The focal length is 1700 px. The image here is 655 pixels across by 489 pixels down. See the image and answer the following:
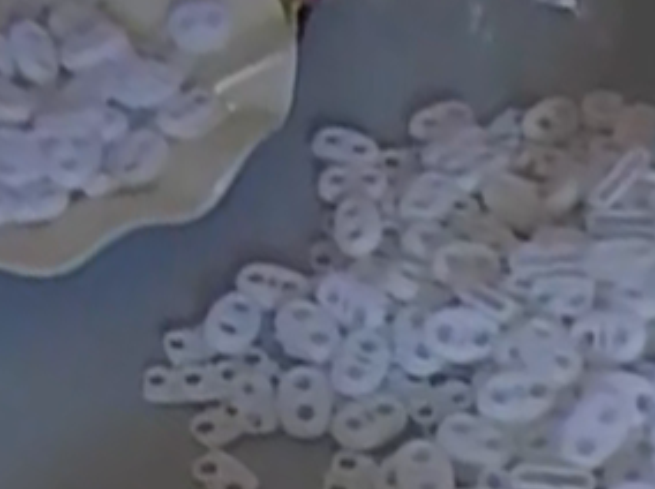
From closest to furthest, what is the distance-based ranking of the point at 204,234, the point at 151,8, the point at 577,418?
the point at 577,418 → the point at 204,234 → the point at 151,8

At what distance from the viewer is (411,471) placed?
1.461ft

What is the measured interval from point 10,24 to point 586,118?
0.193 m

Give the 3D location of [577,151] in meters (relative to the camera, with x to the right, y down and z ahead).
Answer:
(0.080, -0.030, 0.550)

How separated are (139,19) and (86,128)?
0.078 metres

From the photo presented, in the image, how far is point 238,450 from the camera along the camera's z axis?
1.530 feet

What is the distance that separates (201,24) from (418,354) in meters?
0.157

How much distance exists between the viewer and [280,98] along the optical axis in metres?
0.550

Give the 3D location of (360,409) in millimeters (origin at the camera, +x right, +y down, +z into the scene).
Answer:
(9, 46, 475)

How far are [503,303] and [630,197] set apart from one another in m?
0.051

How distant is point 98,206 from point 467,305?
121 millimetres

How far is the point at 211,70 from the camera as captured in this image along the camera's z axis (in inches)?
22.31

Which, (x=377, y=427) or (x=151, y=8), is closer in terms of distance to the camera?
(x=377, y=427)

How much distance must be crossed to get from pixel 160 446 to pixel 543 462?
4.26 inches

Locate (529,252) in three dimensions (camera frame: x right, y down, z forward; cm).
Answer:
(5.9, 0.2, 49.6)

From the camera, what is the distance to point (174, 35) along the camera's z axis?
0.580 meters

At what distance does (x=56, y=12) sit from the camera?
23.06 inches

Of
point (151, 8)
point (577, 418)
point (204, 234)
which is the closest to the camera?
point (577, 418)

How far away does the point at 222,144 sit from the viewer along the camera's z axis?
0.530m

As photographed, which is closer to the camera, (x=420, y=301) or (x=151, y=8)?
(x=420, y=301)

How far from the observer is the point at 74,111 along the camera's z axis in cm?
53.2

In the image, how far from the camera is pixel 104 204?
1.714ft

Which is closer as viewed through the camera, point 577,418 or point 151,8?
point 577,418
